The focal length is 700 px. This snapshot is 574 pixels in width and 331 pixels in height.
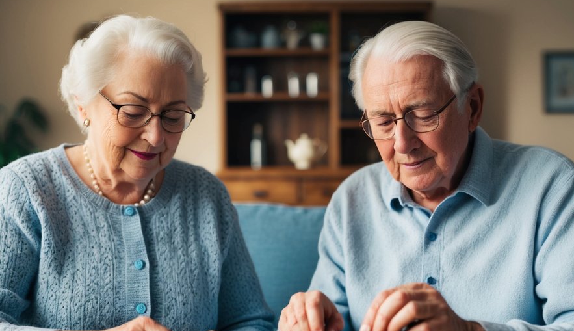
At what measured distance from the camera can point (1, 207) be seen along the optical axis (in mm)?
1376

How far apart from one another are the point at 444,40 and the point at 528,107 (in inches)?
195

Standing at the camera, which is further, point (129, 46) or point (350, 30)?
point (350, 30)

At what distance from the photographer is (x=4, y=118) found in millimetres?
5850

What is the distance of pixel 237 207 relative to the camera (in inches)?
90.5

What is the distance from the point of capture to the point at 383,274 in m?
1.52

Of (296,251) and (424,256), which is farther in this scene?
(296,251)

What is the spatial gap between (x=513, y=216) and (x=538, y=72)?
499cm

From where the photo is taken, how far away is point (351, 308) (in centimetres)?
153

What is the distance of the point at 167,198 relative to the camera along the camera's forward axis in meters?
1.57

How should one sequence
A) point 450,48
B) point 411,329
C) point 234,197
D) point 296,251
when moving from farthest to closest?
point 234,197, point 296,251, point 450,48, point 411,329

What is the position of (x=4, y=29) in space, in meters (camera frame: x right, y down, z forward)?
(-2.39, -1.15, 5.91)

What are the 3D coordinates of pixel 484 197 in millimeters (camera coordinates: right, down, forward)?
(402, 66, 1451)

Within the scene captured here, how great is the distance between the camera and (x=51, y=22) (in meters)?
5.92

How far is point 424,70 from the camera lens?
4.57 ft

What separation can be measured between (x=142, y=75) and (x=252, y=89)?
429 cm

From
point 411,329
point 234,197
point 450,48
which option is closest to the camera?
point 411,329

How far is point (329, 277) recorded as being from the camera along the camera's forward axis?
62.3 inches

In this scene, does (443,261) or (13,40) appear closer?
(443,261)

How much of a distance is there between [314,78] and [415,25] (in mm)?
4424

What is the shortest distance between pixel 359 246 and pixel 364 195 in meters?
0.13

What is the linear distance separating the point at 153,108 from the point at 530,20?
5258 millimetres

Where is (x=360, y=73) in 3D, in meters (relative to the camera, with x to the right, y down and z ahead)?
(0.16, -0.20, 1.52)
